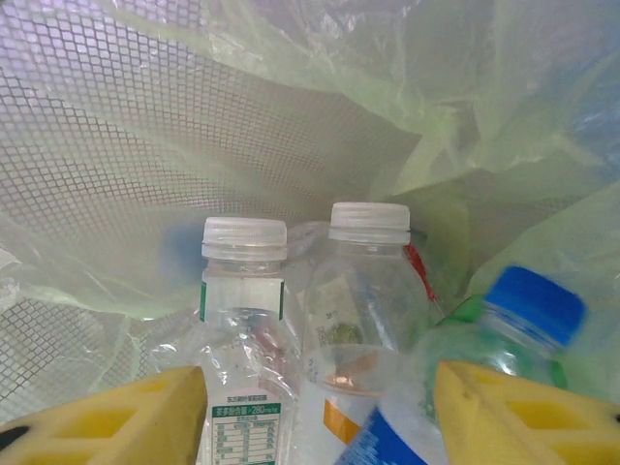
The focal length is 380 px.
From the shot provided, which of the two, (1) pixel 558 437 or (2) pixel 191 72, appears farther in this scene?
(2) pixel 191 72

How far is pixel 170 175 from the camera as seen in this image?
0.618 feet

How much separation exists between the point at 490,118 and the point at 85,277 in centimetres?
17.2

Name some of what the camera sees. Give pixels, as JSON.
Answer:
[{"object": "blue-capped green bottle", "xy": [514, 329]}]

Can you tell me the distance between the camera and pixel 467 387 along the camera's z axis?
74 millimetres

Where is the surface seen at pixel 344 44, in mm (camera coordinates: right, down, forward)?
(10, -58, 115)

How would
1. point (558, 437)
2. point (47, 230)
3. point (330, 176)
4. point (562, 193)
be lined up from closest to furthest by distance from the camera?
point (558, 437) → point (562, 193) → point (47, 230) → point (330, 176)

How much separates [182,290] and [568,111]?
19.6 cm

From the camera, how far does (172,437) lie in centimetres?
7.4

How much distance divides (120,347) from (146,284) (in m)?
0.039

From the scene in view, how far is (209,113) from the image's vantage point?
0.167m

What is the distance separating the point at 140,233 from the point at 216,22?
108 mm

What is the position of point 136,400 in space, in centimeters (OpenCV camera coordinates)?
(-3.4, 3.2, 7.3)

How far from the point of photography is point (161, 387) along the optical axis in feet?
0.255

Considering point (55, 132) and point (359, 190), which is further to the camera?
point (359, 190)

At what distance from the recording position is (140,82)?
14.5cm

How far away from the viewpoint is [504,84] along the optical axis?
0.096 metres

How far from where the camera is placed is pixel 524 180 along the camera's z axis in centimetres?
12.1
